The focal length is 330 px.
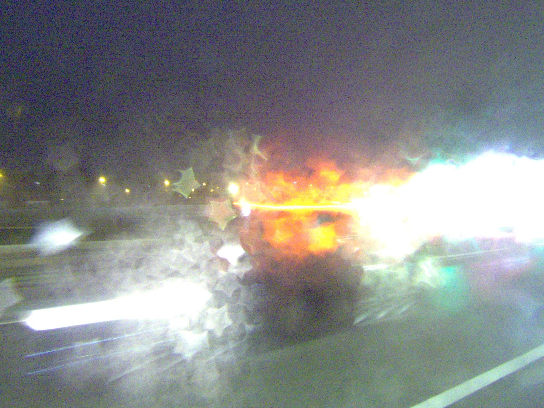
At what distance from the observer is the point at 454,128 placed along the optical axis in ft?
49.8

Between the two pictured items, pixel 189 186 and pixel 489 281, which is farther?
pixel 189 186

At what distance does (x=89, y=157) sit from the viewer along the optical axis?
460 inches

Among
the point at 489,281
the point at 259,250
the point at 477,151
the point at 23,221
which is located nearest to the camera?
the point at 259,250

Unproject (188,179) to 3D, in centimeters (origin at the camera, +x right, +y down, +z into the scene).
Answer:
(-369, -103, 1463)

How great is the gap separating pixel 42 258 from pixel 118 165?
7148 millimetres

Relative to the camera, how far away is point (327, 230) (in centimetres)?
409

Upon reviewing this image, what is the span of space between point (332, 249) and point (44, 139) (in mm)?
10833

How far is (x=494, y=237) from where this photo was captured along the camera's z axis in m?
14.4

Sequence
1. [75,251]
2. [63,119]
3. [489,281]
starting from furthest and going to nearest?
[63,119] > [489,281] > [75,251]

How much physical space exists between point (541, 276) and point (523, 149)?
17.7 m

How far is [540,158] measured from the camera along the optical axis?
72.9 feet

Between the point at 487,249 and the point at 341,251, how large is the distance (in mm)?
10466

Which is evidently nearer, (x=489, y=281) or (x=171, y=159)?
(x=489, y=281)

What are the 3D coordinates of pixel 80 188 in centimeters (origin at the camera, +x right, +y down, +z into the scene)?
(-695, -54, 1177)

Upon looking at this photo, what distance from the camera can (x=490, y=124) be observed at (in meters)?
14.4

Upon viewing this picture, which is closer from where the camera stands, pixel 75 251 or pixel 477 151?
pixel 75 251

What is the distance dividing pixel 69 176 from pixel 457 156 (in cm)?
1525

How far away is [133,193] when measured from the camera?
1153cm

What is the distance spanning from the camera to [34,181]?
10908 millimetres

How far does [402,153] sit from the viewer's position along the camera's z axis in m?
15.4

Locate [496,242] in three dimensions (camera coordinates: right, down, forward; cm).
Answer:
(848, 142, 1318)

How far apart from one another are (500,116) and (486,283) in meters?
9.62
